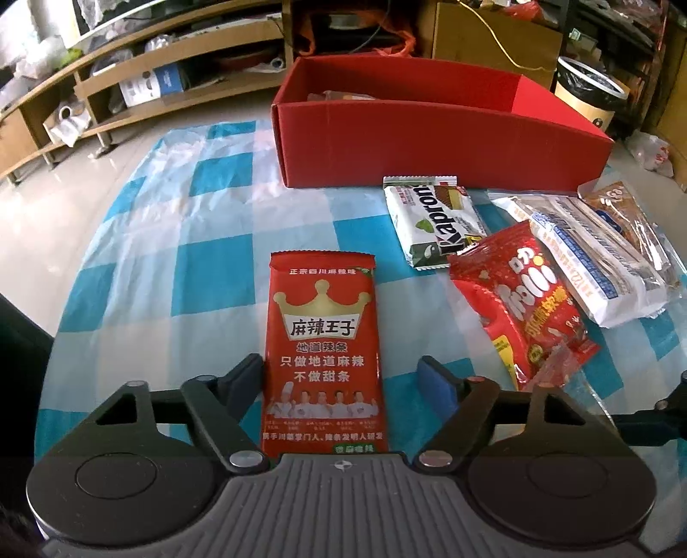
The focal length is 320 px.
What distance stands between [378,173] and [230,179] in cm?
12.1

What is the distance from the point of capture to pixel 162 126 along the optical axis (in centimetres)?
87.5

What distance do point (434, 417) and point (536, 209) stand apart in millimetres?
155

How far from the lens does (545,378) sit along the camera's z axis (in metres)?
0.138

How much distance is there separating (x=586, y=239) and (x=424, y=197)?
0.119m

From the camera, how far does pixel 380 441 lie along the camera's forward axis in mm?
128

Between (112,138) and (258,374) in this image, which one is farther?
(112,138)

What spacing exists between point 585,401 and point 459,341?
3.54 inches

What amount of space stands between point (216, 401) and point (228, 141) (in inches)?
11.21

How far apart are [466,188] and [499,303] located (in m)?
0.120

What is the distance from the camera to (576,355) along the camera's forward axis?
14.8cm

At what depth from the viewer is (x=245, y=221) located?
21.6cm

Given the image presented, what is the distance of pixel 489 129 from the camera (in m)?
0.190

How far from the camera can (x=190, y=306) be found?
177mm

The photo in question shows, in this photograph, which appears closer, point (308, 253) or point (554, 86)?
point (308, 253)

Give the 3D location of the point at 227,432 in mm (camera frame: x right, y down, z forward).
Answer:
(-29, 35, 70)

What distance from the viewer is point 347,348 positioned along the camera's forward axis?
0.477 ft

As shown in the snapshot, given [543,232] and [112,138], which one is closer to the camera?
[543,232]

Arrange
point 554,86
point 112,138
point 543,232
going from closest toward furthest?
1. point 543,232
2. point 554,86
3. point 112,138

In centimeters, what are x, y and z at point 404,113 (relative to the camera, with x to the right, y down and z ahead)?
(4.0, -11.6, 18.5)

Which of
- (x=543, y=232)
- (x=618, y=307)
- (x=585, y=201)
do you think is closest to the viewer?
(x=618, y=307)

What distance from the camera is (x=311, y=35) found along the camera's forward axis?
0.663m

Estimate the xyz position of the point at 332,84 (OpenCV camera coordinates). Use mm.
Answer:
(-11, -235, 315)
